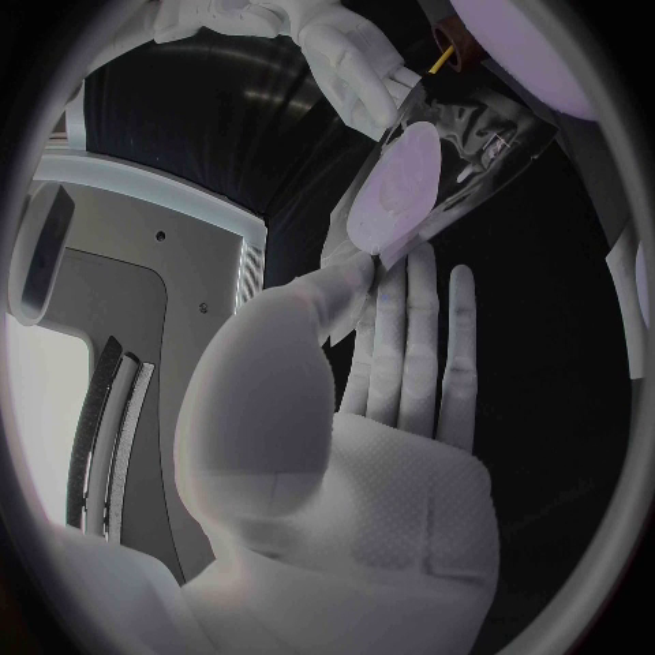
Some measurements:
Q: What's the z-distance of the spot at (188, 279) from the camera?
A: About 1.039 meters from the camera.
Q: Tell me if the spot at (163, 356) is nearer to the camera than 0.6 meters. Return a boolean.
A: false
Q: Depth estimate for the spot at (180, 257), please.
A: That's 1.000 meters.
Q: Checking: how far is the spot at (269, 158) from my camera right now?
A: It's roughly 1.000 meters from the lens.
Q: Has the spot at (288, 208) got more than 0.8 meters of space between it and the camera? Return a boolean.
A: true
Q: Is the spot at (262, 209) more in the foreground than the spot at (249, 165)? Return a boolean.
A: false
